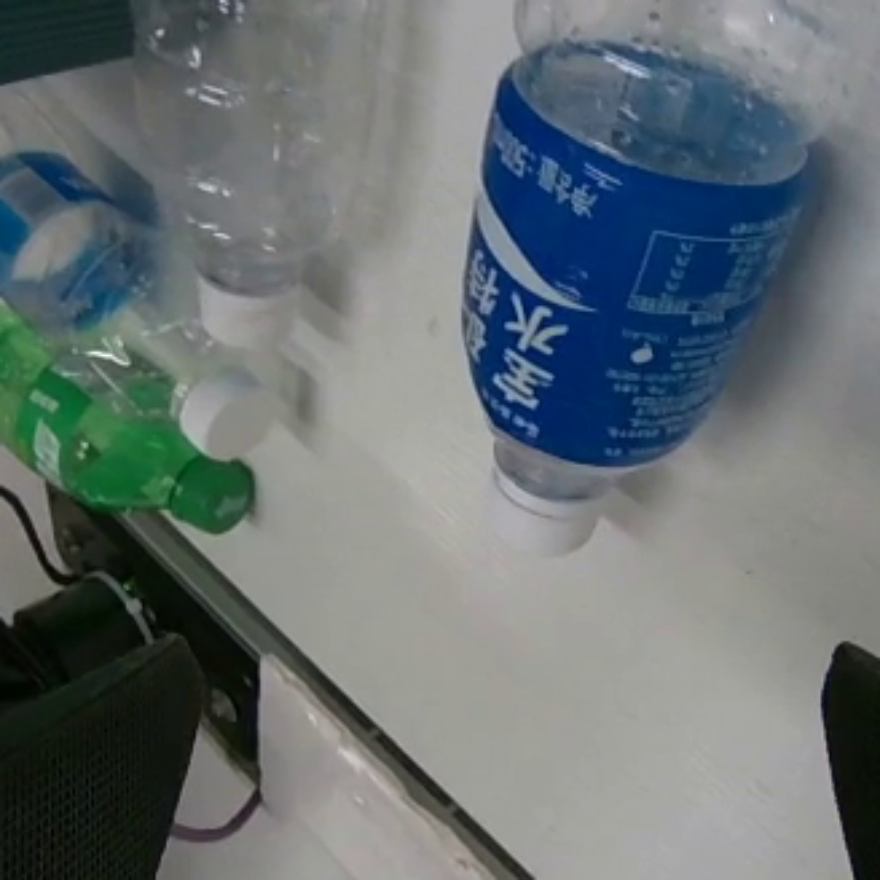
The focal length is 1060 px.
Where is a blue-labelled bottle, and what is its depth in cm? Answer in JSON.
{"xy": [664, 105], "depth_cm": 18.9}
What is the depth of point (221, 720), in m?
0.56
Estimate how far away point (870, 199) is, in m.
0.21
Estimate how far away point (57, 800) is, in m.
0.11
